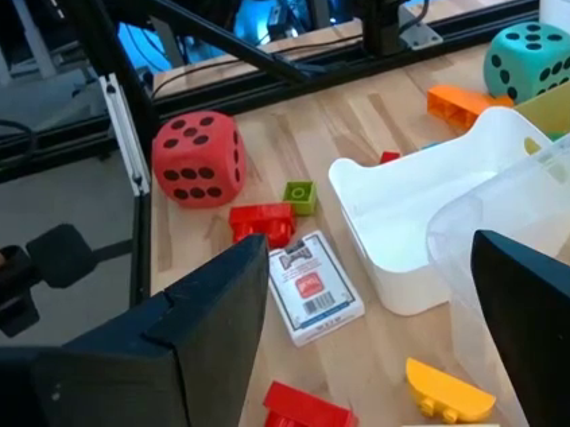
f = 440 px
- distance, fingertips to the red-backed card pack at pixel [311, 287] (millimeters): 291
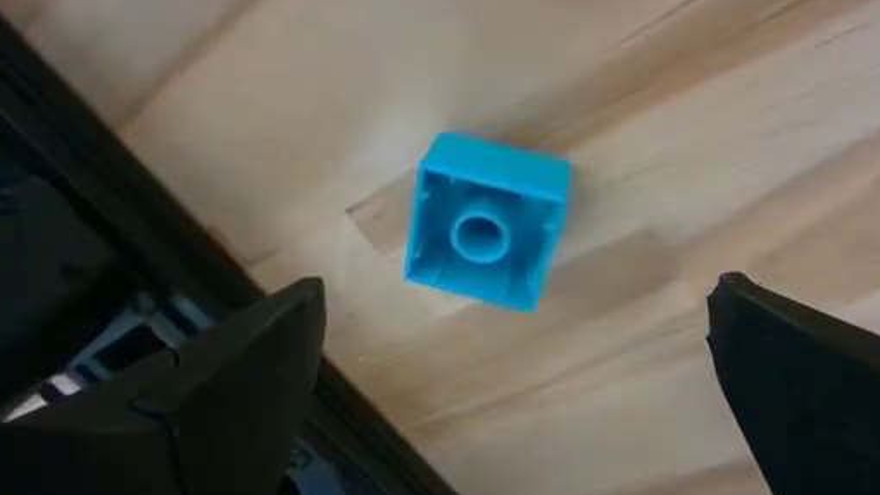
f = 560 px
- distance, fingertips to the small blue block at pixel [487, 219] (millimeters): 22
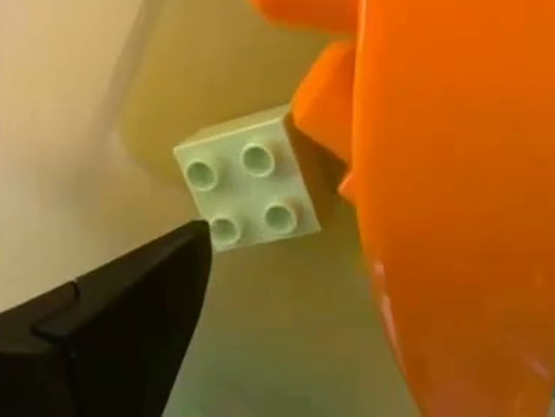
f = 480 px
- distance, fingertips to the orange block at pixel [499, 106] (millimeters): 54
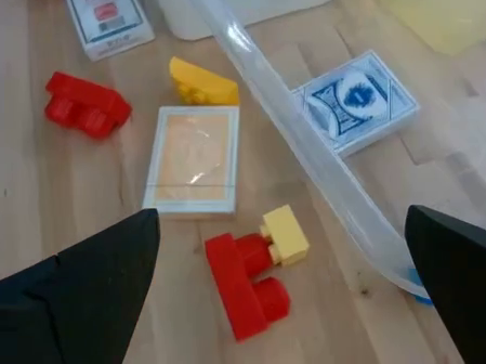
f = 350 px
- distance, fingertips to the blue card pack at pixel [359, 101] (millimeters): 199
